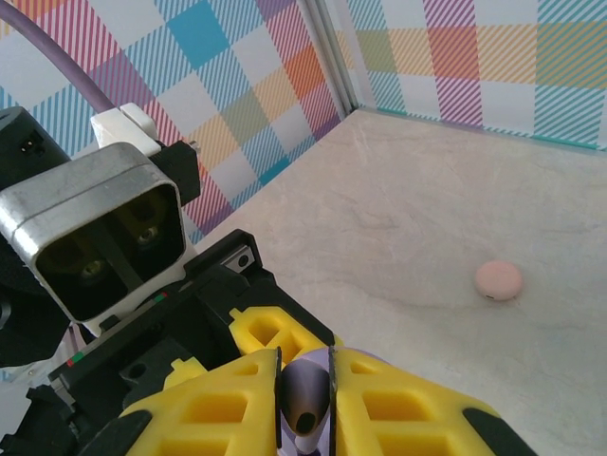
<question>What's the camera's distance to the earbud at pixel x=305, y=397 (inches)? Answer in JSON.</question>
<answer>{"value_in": 3.2}</answer>
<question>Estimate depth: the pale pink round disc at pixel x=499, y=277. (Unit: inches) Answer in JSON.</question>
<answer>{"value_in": 16.9}</answer>
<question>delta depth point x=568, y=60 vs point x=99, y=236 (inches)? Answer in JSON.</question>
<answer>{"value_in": 15.5}</answer>
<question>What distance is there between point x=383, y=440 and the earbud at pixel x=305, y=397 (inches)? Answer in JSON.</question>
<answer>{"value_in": 1.1}</answer>
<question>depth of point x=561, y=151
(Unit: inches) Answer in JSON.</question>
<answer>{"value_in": 21.3}</answer>
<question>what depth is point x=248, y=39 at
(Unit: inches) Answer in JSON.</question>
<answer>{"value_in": 28.3}</answer>
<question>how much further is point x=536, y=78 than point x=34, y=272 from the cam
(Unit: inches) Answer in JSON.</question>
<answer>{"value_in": 17.6}</answer>
